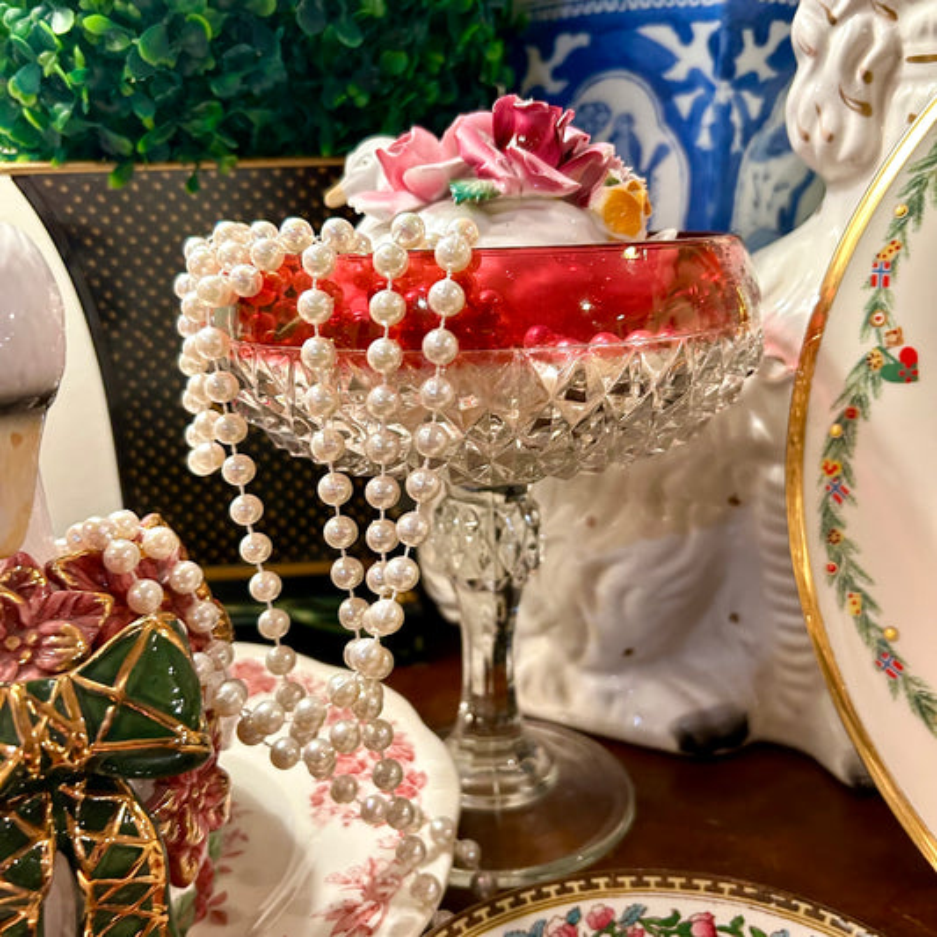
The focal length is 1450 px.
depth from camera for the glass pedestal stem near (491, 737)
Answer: 16 in
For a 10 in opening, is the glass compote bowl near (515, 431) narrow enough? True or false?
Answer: true
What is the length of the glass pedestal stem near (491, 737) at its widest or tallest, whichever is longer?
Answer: 4 in
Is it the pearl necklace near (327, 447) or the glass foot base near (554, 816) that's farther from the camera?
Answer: the glass foot base
